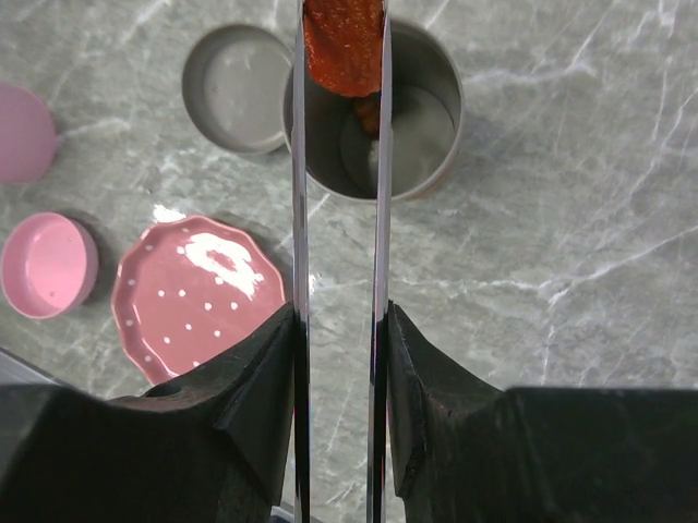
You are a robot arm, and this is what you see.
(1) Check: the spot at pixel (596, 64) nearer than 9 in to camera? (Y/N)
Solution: N.
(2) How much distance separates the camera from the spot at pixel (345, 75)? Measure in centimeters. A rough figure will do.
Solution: 16
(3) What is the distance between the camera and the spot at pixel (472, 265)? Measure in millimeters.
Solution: 392
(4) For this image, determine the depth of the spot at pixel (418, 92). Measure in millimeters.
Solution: 379
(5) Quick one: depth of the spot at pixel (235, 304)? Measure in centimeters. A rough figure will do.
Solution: 43
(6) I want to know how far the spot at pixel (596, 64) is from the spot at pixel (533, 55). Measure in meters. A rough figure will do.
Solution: 0.05
